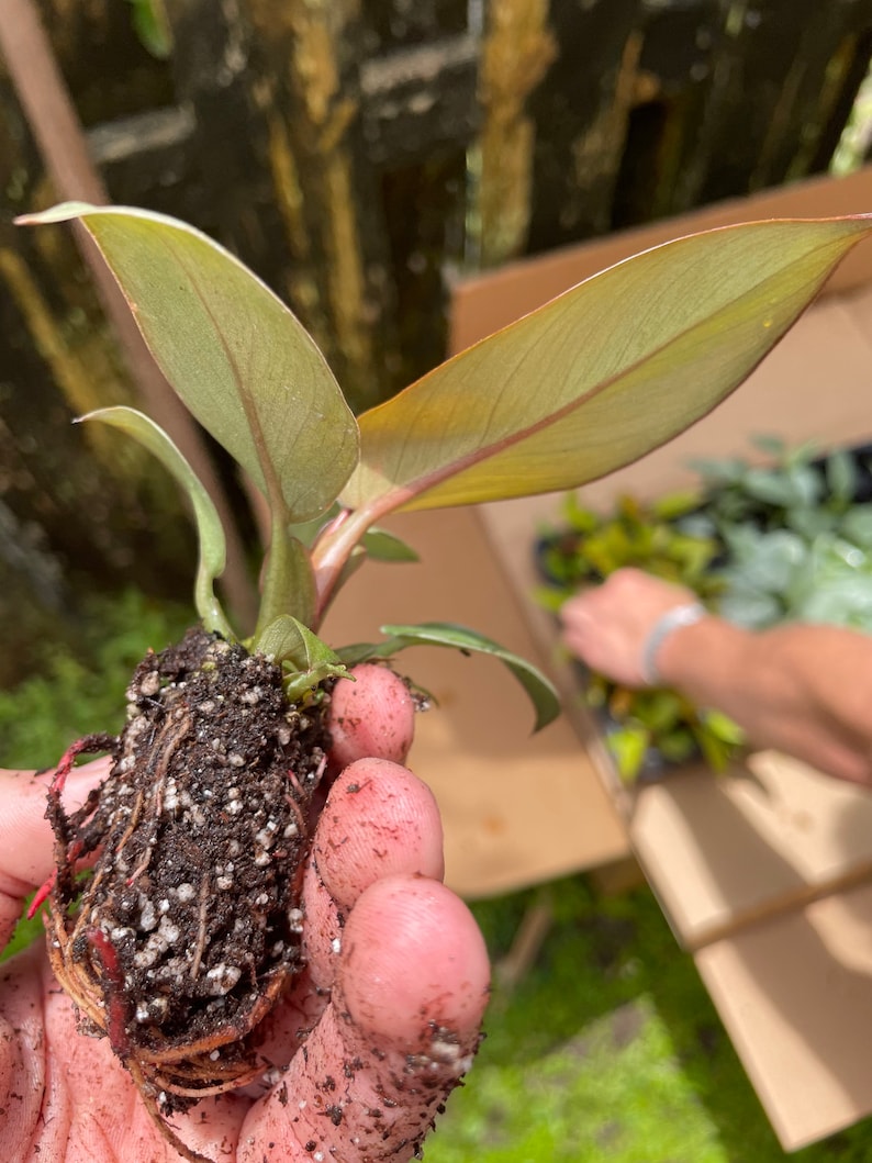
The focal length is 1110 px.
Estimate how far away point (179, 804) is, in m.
0.450
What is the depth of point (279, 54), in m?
0.644
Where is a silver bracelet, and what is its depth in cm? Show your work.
Position in the image: (664, 633)
Opposite edges: (641, 675), (691, 602)
Size in pixels = √((691 - 641)² + (675 - 602)²) = 88 px
Real size ≈ 5.4 cm
Depth = focal length · real size / size in pixels = 1110 · 5.4 / 88 = 68.1 cm
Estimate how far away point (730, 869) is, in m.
0.666
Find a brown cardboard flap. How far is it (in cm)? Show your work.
Position in the image: (481, 718)
Opposite edges: (398, 520), (551, 875)
Size in pixels = √((551 - 398)² + (875 - 520)²) = 387 px
Real size ≈ 25.7 cm
Depth = focal length · real size / size in pixels = 1110 · 25.7 / 387 = 73.7 cm
